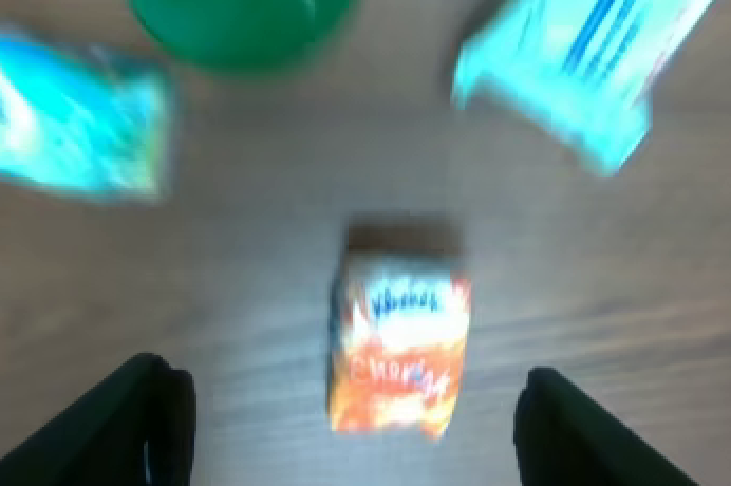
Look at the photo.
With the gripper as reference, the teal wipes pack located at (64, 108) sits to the left.
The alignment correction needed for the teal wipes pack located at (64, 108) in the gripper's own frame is 10 centimetres left and 2 centimetres down.
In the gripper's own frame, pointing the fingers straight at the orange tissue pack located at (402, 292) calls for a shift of 2 centimetres right and 9 centimetres down.
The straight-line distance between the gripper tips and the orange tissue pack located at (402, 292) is 16 centimetres.
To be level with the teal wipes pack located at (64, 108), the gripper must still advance 15 centimetres.
